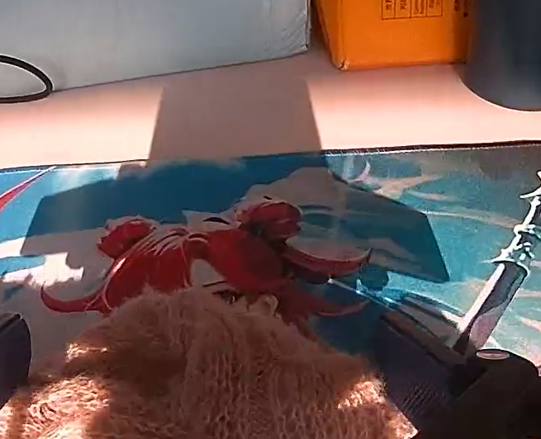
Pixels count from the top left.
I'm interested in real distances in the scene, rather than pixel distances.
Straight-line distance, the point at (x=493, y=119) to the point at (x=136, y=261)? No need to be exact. Around 199 millimeters.
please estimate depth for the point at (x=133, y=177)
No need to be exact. Around 281 millimeters.
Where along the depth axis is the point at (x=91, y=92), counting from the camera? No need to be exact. Around 358 millimeters.
